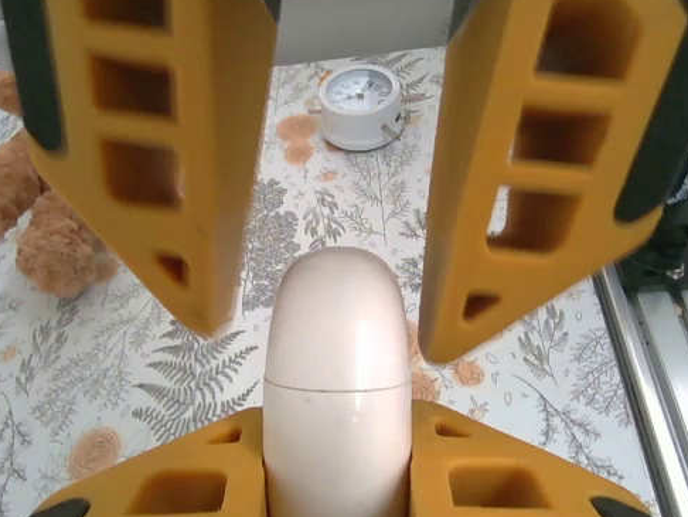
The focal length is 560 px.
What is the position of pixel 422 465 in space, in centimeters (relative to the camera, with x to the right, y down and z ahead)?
(1.0, 2.6, 7.1)

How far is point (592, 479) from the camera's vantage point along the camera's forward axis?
0.225ft

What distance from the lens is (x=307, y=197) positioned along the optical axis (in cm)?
52.9

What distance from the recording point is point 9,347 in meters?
0.478

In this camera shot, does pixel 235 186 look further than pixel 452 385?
No

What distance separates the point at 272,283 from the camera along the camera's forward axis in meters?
0.475

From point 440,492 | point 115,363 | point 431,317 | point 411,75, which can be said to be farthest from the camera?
point 411,75

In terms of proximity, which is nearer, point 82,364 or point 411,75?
point 82,364

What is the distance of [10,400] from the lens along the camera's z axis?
0.446 meters

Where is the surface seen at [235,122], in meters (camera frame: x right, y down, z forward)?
(-0.017, -0.021, 0.084)

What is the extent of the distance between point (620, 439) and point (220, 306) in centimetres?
34.9

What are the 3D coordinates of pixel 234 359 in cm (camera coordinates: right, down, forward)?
(-8.6, 7.8, 43.6)

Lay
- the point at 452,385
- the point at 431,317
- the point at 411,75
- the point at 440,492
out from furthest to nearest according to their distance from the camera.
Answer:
the point at 411,75, the point at 452,385, the point at 431,317, the point at 440,492

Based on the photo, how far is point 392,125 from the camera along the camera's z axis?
54.4 centimetres

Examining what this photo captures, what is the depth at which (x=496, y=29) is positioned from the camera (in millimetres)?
69

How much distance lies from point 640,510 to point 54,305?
1.731ft

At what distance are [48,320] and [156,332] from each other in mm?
109

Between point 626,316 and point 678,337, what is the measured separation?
3.5cm

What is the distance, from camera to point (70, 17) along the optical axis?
6.4 centimetres

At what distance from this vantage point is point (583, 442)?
0.361 m

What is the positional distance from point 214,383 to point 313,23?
52.7 cm

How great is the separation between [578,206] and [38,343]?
504 mm

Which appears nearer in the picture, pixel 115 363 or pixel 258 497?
pixel 258 497
